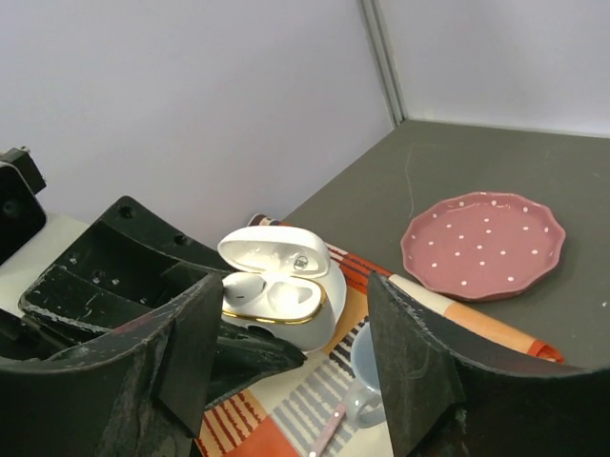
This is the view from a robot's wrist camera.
**Question:** Is the point at <133, 364> out past 4 cm from the camera? (Y/N)
**Answer:** Y

**Question:** Say the depth of the point at <344, 336>. Measure in cm.
**Answer:** 47.5 cm, roughly.

**Question:** Find the distance between the point at <464, 69> and the camera. Measure in cm.
**Answer:** Close to 71.3 cm.

**Question:** Please report the distance between the lens and the point at <32, 28>. Measure in cm.
**Answer:** The depth is 49.5 cm.

**Question:** Depth of the point at <552, 212> from the viewer? Measure in cm.
**Answer:** Around 50.0 cm.

**Question:** Is the point at <496, 145> further back in the scene than the point at <450, 337>? (Y/N)
**Answer:** Y

